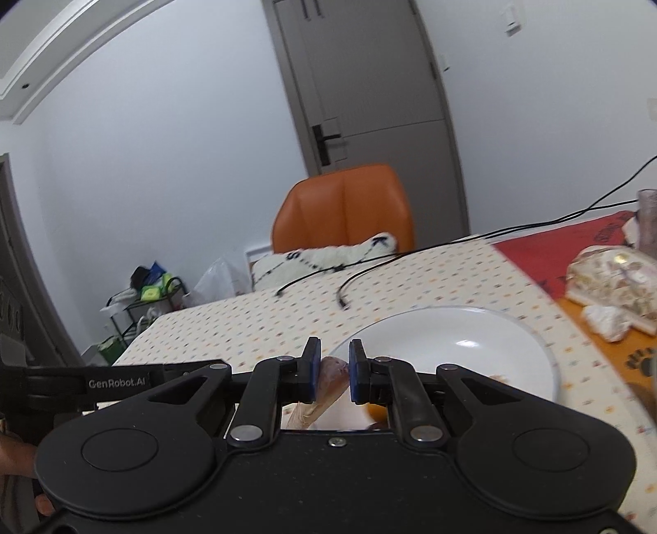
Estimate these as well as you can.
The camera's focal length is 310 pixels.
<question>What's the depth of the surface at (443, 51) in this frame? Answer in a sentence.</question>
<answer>From where the picture was taken, the surface at (443, 51) is about 1.257 m away.</answer>
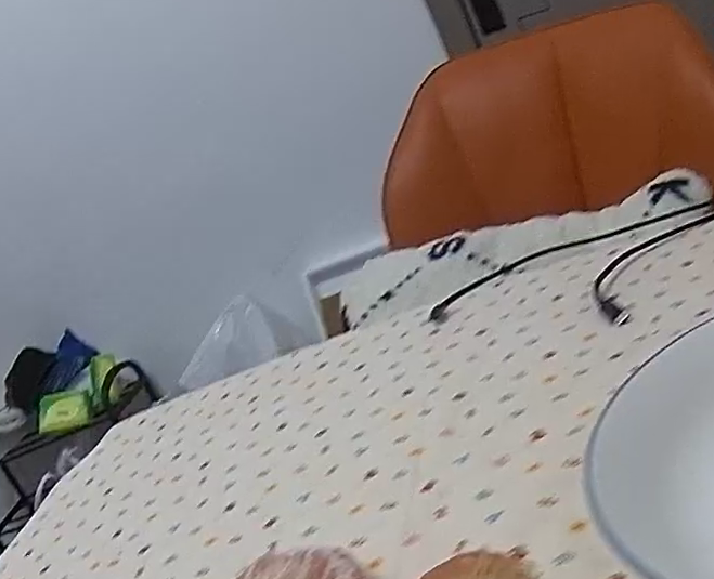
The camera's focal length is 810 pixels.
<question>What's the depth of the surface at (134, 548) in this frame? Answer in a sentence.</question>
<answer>From where the picture was taken, the surface at (134, 548) is about 0.436 m away.</answer>
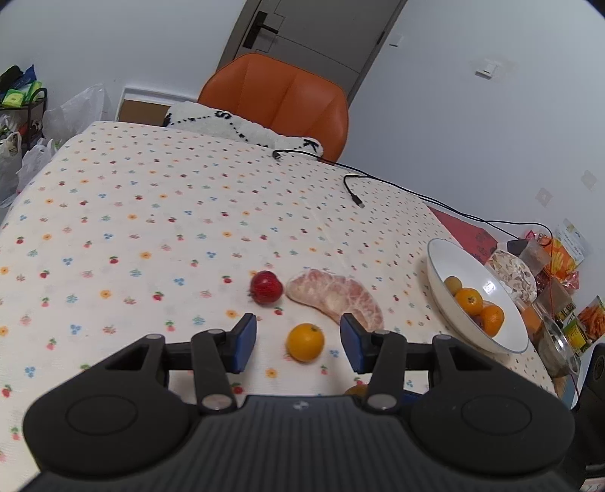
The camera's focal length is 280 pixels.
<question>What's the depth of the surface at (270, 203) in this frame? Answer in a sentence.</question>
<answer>From where the picture was taken, the surface at (270, 203) is about 0.324 m away.</answer>
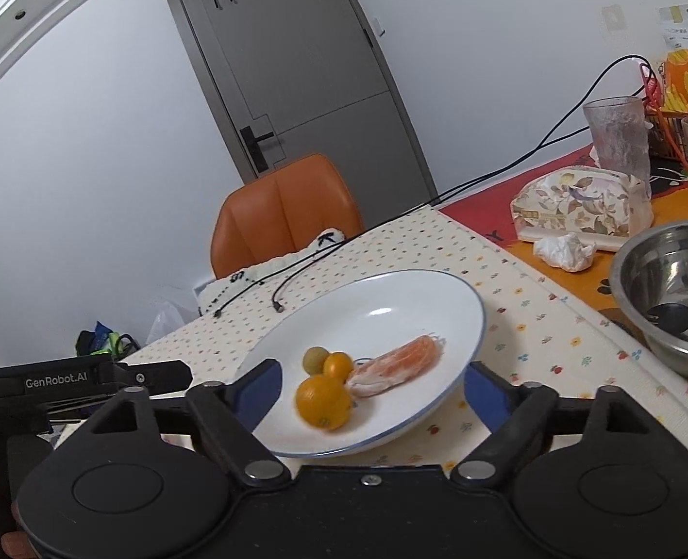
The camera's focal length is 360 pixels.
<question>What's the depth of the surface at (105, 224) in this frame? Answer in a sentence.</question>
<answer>From where the picture was taken, the surface at (105, 224) is about 1.590 m away.</answer>
